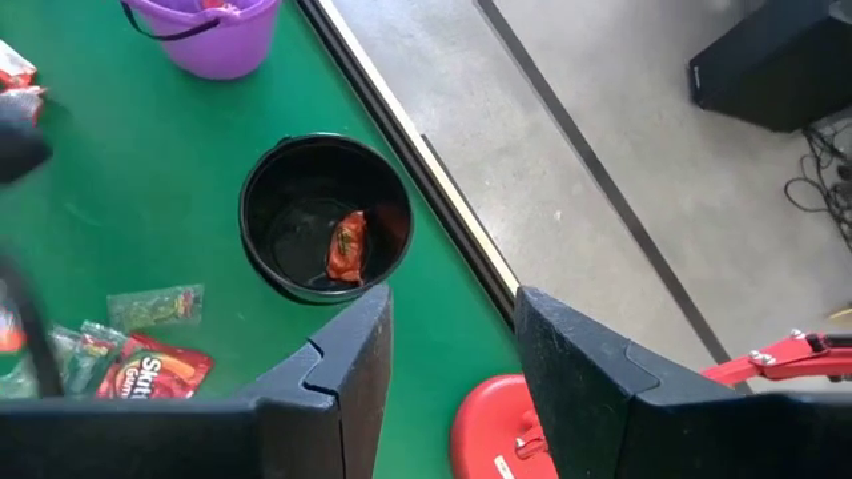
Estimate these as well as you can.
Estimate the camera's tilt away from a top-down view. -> 23 degrees
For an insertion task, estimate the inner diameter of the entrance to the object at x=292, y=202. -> 5.4 inches
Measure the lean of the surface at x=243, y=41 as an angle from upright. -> 12 degrees
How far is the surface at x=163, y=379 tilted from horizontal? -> 7 degrees
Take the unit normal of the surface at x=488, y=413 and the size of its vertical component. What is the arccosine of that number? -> 9 degrees
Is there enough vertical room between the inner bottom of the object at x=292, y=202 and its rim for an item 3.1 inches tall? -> yes
